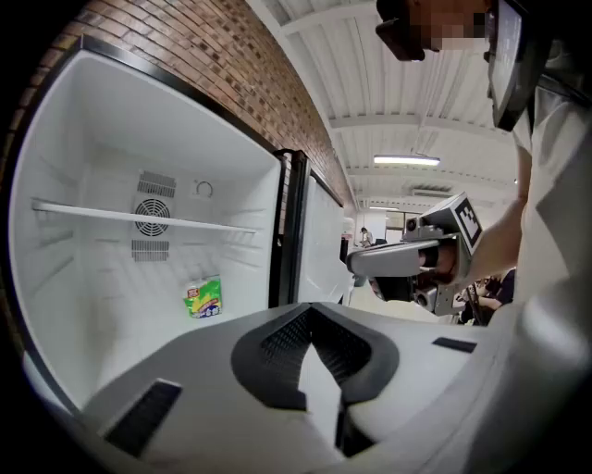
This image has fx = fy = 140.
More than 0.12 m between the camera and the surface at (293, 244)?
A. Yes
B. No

A. Yes

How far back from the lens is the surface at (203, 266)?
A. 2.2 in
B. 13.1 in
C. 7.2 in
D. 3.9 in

B. 13.1 in

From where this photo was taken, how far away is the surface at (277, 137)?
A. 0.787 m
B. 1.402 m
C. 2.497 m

A. 0.787 m

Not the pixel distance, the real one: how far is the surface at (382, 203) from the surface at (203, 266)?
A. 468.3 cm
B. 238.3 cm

A. 468.3 cm

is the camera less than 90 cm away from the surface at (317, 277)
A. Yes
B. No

A. Yes

